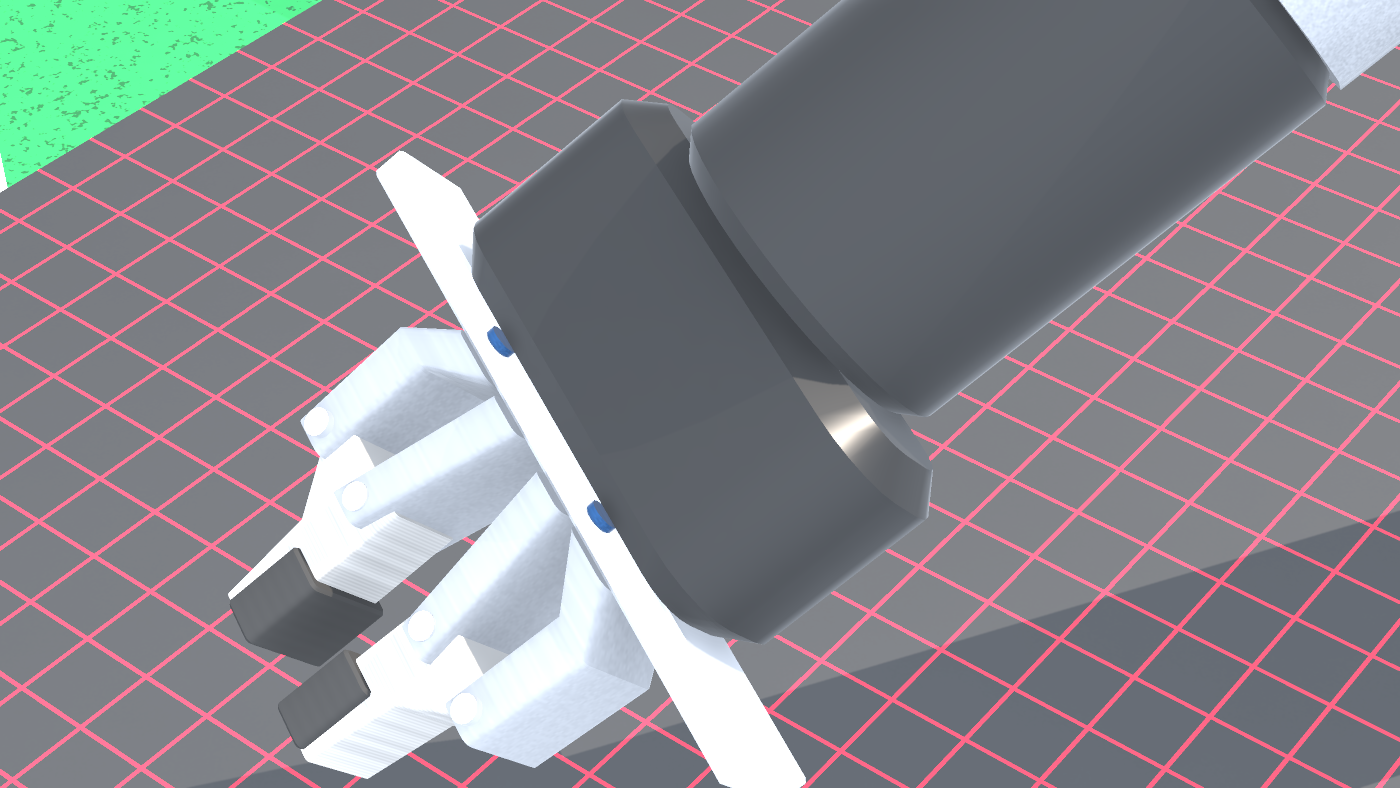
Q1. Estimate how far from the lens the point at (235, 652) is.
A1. 54.7 cm

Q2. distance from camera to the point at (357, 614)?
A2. 40.7 cm

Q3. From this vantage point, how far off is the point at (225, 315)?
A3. 63.3 cm

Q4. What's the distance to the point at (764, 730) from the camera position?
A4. 36.7 cm

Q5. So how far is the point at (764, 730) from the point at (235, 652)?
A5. 20.9 cm

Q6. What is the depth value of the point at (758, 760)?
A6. 35.6 cm

